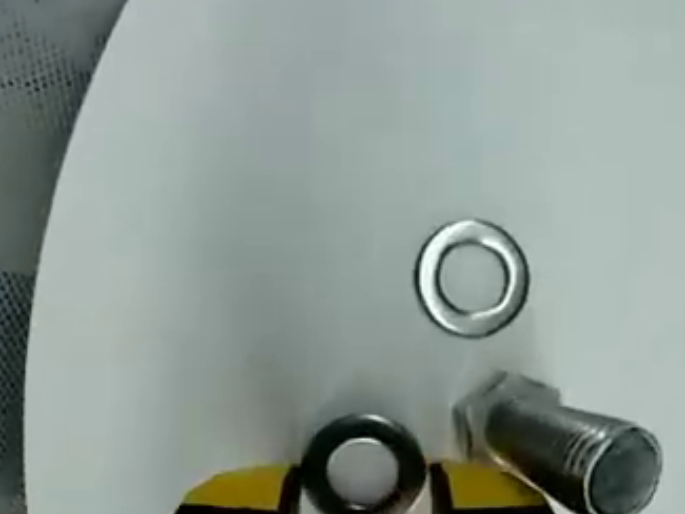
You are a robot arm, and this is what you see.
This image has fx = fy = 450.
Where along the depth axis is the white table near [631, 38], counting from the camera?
Approximately 154 mm.
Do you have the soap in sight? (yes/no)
No.
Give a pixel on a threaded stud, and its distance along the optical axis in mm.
[568, 451], 68 mm
